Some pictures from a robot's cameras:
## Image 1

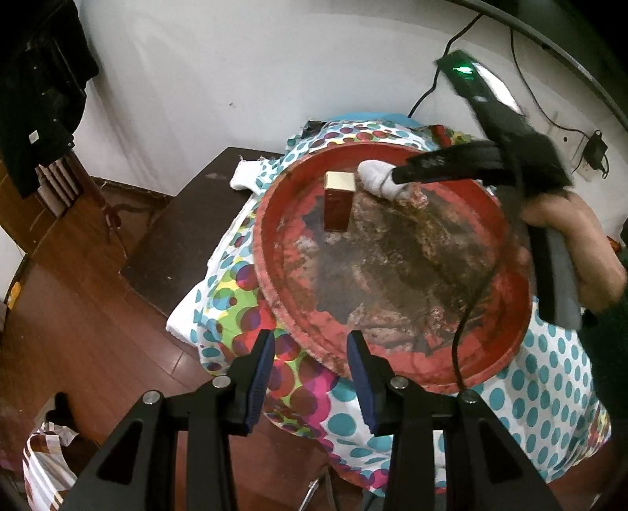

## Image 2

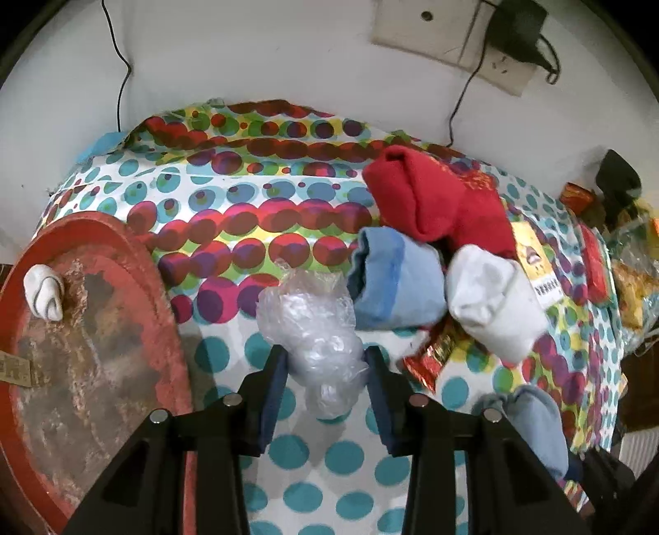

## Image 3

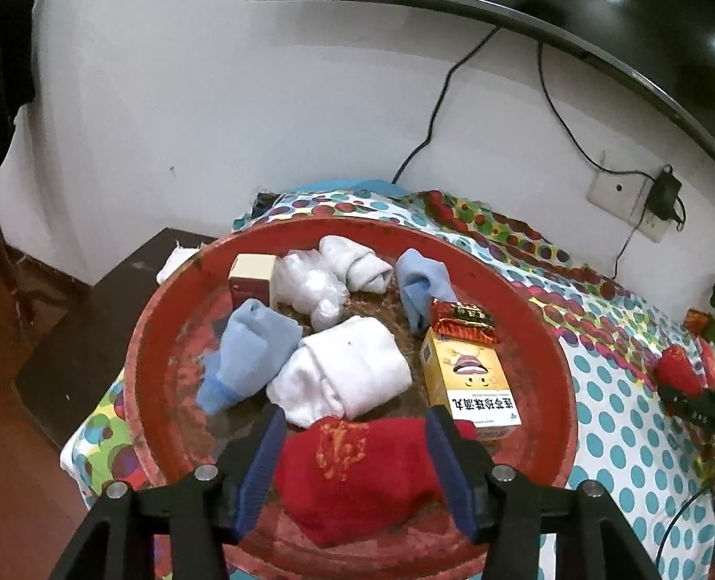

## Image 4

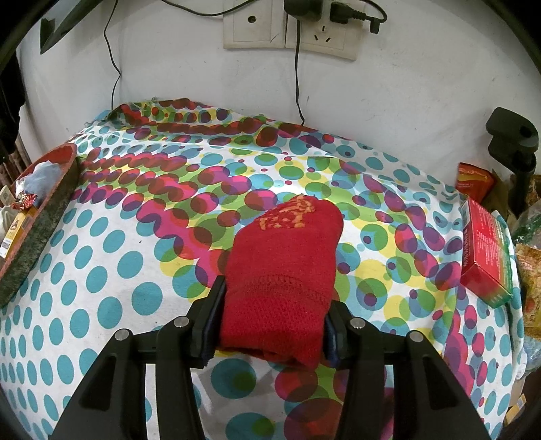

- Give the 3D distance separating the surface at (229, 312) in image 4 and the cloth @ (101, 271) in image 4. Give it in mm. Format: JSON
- {"result_mm": 125}
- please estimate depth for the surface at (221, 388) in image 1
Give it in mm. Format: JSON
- {"result_mm": 72}
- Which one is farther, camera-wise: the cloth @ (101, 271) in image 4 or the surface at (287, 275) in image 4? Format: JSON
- {"result": "cloth @ (101, 271) in image 4"}
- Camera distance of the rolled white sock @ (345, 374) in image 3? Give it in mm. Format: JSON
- {"result_mm": 171}
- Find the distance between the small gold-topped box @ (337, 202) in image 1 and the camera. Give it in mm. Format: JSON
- {"result_mm": 228}
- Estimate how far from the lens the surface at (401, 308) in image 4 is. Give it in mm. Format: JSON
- {"result_mm": 116}
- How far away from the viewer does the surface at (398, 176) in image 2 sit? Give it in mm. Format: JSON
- {"result_mm": 121}
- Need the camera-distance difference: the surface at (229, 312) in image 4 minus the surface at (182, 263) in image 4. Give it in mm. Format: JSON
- {"result_mm": -54}
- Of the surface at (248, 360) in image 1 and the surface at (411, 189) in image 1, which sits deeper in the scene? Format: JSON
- {"result": "surface at (411, 189) in image 1"}
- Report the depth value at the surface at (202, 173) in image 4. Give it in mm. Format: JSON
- {"result_mm": 198}
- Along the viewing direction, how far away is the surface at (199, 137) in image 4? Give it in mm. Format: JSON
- {"result_mm": 249}
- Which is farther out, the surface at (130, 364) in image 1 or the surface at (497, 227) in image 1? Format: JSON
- {"result": "surface at (130, 364) in image 1"}
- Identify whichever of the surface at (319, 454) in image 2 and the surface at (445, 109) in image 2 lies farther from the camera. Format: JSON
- {"result": "surface at (445, 109) in image 2"}
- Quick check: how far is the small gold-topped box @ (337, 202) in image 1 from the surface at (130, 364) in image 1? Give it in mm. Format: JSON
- {"result_mm": 1082}
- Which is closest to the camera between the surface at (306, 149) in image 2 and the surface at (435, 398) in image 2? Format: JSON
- {"result": "surface at (435, 398) in image 2"}
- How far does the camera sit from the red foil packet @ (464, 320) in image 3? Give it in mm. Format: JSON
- {"result_mm": 216}
